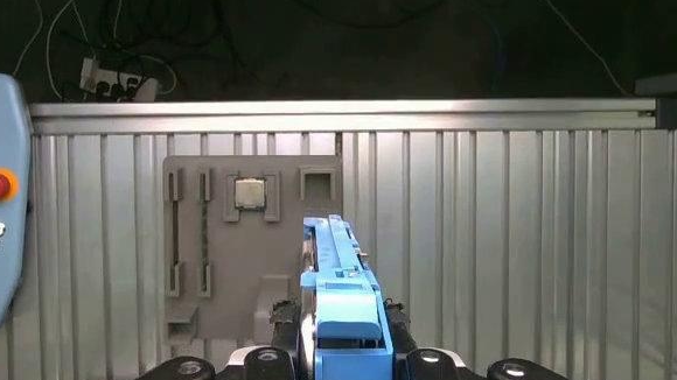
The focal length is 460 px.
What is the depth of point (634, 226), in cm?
54.7
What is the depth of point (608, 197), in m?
0.547
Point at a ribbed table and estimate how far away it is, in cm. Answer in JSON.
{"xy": [514, 239], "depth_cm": 54.7}
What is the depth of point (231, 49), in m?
1.353
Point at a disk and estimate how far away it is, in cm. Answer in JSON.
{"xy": [333, 257], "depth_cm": 17.0}
